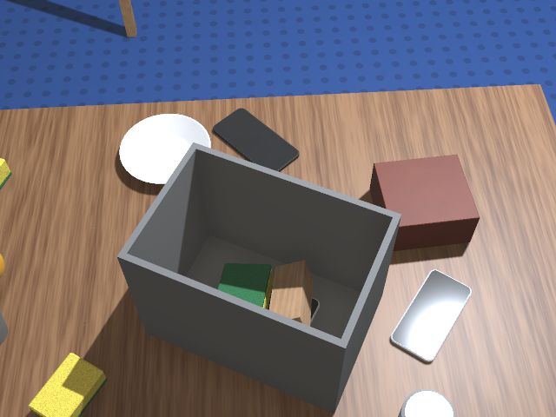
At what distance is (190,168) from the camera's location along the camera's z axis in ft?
3.167

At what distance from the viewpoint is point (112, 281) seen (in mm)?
1094

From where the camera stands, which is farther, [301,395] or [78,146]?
[78,146]

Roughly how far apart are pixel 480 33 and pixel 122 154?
1.590 m

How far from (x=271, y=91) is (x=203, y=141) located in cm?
103.8

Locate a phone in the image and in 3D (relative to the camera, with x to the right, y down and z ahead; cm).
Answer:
[431,315], at (22.8, 16.0, 104.6)

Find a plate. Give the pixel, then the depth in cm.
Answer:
(160, 146), 124.4 cm

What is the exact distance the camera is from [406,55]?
7.622 feet

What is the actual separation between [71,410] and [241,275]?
299 mm

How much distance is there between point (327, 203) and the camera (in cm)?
93.0

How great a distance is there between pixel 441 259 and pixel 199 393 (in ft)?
1.406

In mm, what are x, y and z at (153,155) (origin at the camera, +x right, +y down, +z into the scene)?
(-219, -92, 1232)

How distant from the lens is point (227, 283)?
1.033 m

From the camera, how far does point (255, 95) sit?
222.5 cm

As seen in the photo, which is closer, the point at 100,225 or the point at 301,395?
the point at 301,395

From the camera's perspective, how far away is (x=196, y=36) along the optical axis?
2.383m

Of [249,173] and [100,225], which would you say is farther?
[100,225]

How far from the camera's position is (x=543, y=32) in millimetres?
2380

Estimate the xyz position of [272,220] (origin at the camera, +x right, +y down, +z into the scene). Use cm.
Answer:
(-0.8, 1.7, 102.1)
